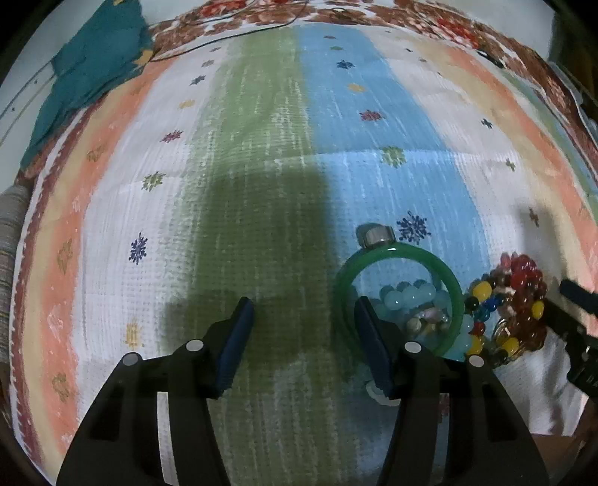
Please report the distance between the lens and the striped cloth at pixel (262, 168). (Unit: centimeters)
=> 15.5
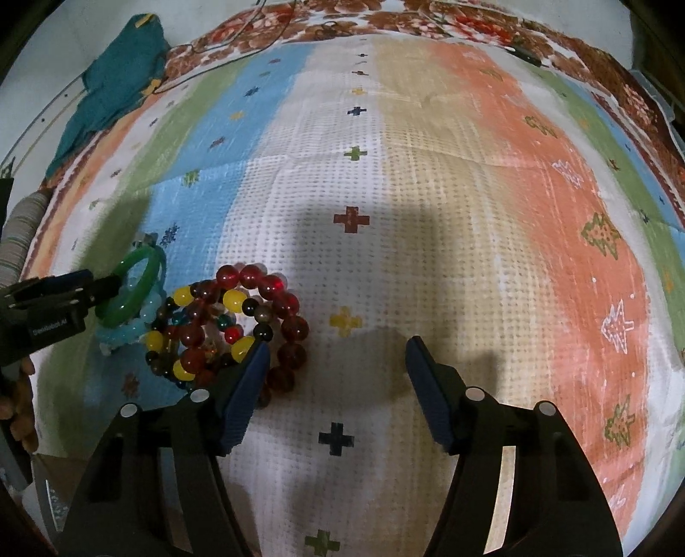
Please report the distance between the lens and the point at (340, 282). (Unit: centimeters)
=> 13.4
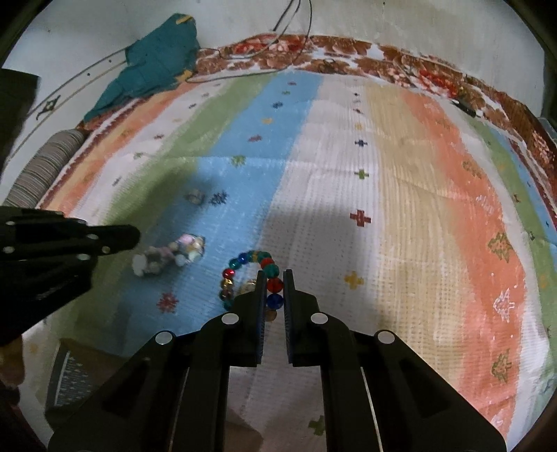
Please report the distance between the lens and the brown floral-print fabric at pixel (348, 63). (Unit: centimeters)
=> 48.5
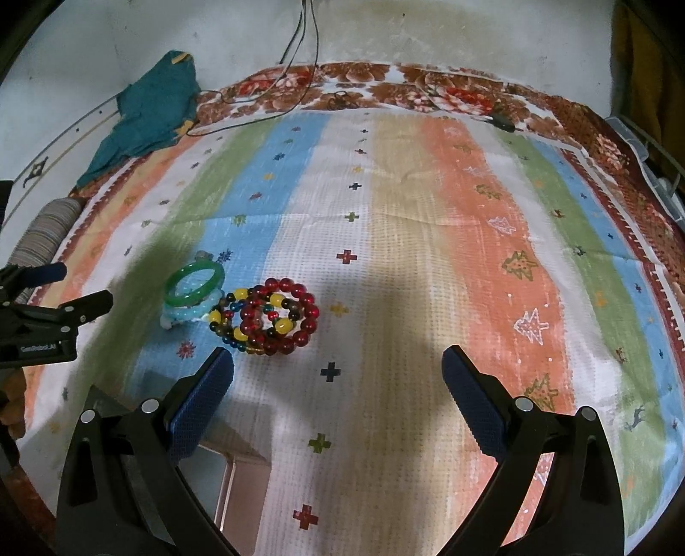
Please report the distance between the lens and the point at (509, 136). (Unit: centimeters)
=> 45.6
